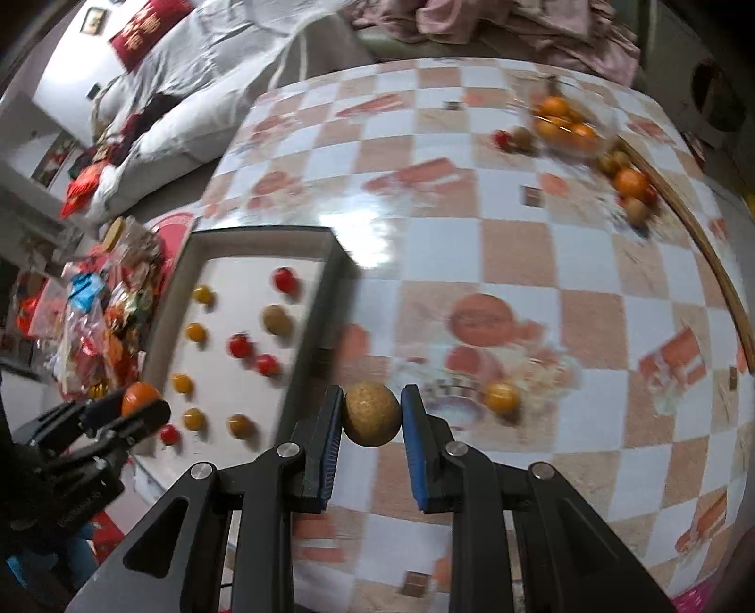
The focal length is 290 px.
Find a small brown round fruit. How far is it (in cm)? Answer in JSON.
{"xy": [372, 414], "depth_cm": 10.7}
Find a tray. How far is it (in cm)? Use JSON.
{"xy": [264, 232], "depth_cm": 26.2}
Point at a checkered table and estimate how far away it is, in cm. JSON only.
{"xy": [519, 245], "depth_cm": 21.5}
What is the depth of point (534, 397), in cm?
18.0
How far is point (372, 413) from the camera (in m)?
0.11
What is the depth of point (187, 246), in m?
0.29
